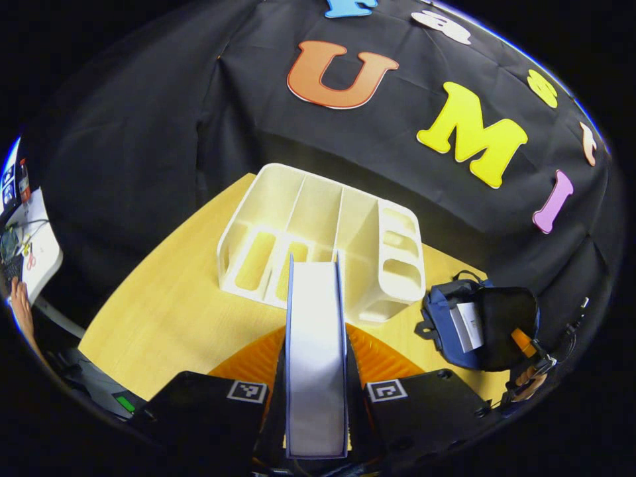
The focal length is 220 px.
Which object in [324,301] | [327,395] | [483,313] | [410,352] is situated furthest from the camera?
[483,313]

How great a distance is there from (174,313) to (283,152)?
58.5 centimetres

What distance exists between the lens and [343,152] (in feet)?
1.911

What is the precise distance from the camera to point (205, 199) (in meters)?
0.790

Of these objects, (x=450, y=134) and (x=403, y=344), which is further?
(x=450, y=134)

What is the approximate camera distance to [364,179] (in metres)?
0.622

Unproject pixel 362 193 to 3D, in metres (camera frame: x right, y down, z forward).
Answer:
(0.092, -0.106, 0.421)

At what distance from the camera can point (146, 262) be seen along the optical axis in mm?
322

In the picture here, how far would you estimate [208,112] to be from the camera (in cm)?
52.9

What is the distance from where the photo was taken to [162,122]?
0.430 meters

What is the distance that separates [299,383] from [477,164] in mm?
748

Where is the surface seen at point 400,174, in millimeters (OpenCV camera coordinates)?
(255, -224, 586)

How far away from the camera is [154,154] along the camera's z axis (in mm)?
492

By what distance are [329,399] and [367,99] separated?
0.689 m

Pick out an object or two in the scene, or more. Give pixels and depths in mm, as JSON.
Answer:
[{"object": "bookshelf", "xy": [322, 232], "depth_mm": 492}, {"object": "white-edged book", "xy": [466, 326], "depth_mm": 401}]

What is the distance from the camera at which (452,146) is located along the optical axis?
0.487 m

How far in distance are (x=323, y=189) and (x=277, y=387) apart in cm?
39.8

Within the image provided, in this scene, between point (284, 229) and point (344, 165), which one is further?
point (344, 165)
